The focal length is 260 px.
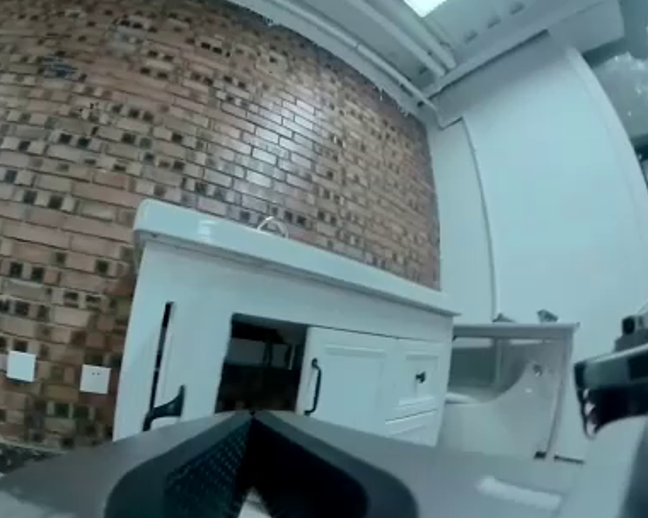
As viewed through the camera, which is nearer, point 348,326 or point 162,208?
point 162,208

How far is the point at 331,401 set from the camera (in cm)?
52.8

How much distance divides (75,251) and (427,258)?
187.2cm

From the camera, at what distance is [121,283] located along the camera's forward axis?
622 mm

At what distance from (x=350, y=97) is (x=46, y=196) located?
167.6cm

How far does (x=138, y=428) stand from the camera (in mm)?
272

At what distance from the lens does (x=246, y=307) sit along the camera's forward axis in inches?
16.79

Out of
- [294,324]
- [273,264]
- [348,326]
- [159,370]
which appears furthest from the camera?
[348,326]

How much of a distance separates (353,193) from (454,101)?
1.47 metres

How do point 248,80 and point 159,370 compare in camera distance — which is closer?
point 159,370

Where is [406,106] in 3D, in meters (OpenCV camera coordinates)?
(0.726, -1.227, 2.031)

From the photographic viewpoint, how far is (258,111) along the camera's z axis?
1077 millimetres

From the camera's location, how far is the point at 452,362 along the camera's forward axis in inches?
63.34

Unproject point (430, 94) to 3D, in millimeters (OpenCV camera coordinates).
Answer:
(962, -1363, 2054)

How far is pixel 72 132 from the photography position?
56.1 cm

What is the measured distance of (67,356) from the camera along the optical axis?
18.47 inches

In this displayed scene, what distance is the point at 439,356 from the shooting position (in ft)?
2.81

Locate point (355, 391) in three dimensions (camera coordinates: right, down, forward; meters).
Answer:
(0.086, 0.306, 0.579)

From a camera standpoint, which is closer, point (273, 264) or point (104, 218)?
point (273, 264)

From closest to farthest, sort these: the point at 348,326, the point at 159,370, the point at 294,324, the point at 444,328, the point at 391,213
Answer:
the point at 159,370 < the point at 294,324 < the point at 348,326 < the point at 444,328 < the point at 391,213

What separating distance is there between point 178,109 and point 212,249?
833 millimetres

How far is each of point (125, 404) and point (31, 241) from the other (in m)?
0.67

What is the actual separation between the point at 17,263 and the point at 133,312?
2.014ft
